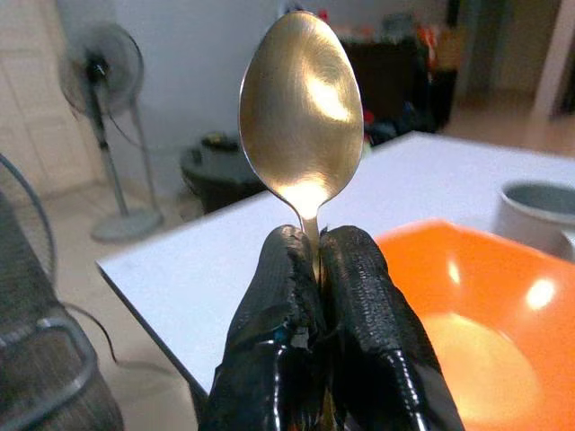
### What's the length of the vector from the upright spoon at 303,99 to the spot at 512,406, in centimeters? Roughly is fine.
24 centimeters

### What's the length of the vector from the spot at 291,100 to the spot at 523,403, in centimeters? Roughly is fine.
24 centimeters

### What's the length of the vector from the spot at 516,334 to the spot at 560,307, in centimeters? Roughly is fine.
3 centimeters

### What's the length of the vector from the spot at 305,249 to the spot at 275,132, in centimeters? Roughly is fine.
4 centimeters

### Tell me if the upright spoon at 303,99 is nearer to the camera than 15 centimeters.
yes

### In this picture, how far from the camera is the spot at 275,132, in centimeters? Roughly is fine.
11 centimeters

